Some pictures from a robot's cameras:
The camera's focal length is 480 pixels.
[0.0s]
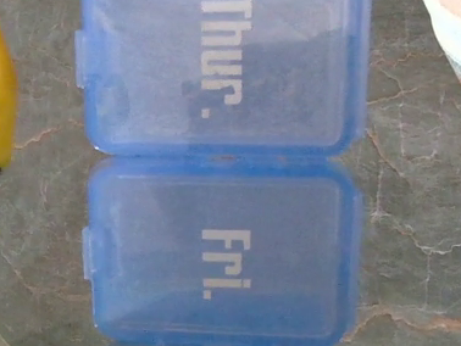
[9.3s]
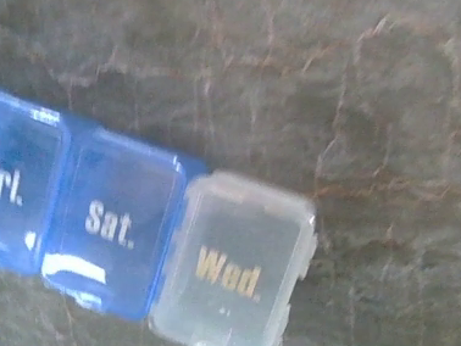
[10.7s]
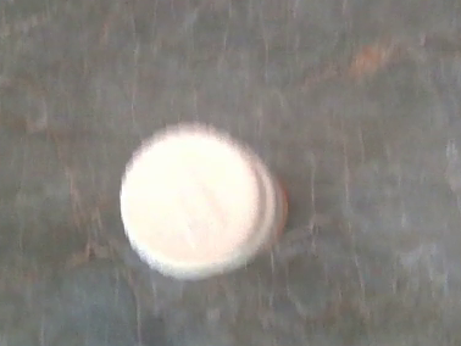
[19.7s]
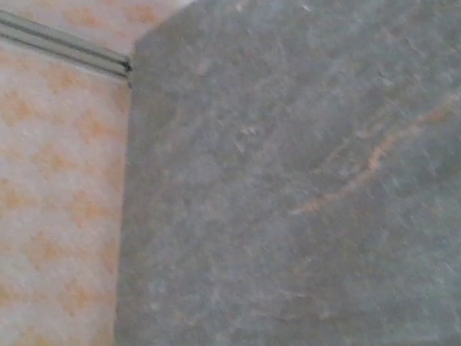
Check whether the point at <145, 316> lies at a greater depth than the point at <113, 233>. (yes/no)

no

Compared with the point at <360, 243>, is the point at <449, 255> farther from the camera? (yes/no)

no

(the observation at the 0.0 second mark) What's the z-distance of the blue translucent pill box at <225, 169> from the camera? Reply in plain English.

The scene depth at the blue translucent pill box at <225, 169> is 68 millimetres.

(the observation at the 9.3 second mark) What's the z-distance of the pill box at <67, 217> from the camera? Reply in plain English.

Relative to the camera, the pill box at <67, 217> sits at a depth of 109 millimetres.

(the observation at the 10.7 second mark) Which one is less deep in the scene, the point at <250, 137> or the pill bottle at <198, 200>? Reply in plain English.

In the comparison between the point at <250, 137> and the pill bottle at <198, 200>, the closer to the camera is the pill bottle at <198, 200>.

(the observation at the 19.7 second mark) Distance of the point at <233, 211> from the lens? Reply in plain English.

In camera coordinates, the point at <233, 211> has a depth of 535 millimetres.

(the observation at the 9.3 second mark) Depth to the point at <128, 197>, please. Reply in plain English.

The point at <128, 197> is at a depth of 107 millimetres.

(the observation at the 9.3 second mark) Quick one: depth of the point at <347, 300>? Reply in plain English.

The distance from the camera to the point at <347, 300> comes out to 120 millimetres.

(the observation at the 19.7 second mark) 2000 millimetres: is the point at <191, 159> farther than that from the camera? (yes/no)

no

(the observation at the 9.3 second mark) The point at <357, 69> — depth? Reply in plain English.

The point at <357, 69> appears at a camera distance of 115 millimetres.

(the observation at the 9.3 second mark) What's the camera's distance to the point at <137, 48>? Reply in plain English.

Relative to the camera, the point at <137, 48> sits at a depth of 126 millimetres.

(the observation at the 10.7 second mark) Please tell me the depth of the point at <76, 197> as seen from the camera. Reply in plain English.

Seen from the camera, the point at <76, 197> lies at a depth of 231 millimetres.

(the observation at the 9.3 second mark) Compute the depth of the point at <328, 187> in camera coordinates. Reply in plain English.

As far as I can tell, the point at <328, 187> is 118 millimetres from the camera.

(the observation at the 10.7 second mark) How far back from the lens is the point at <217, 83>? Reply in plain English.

As far as I can tell, the point at <217, 83> is 222 millimetres from the camera.

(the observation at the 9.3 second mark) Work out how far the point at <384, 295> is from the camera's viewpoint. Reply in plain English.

The point at <384, 295> sits 118 millimetres from the camera.

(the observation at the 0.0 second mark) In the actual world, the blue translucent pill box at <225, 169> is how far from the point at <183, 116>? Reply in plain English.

The straight-line distance between the blue translucent pill box at <225, 169> and the point at <183, 116> is 10 millimetres.

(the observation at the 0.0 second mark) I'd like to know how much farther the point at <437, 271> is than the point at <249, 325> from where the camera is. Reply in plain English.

Relative to the camera, the point at <437, 271> is deeper than the point at <249, 325> by 121 millimetres.

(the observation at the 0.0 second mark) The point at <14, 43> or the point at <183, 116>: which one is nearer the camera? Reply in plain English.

For the point at <14, 43> versus the point at <183, 116>, closer to the camera is the point at <183, 116>.

